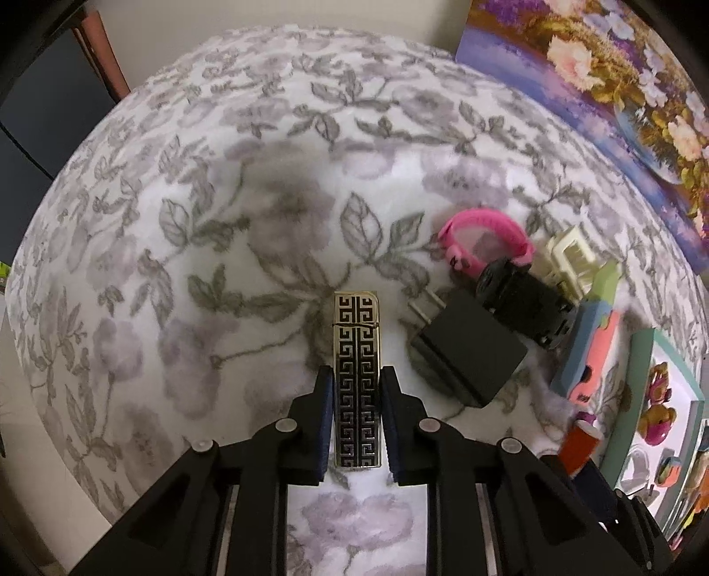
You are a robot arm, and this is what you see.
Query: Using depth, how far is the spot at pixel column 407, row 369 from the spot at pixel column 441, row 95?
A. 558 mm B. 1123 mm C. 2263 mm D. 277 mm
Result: D
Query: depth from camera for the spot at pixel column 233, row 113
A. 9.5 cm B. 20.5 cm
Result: B
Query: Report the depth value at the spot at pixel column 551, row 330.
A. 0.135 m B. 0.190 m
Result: A
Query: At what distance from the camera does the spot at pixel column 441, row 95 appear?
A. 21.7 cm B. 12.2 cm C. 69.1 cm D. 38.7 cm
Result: A
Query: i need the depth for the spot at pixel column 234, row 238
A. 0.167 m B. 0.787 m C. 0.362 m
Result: A
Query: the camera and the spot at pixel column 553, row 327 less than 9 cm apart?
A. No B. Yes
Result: A
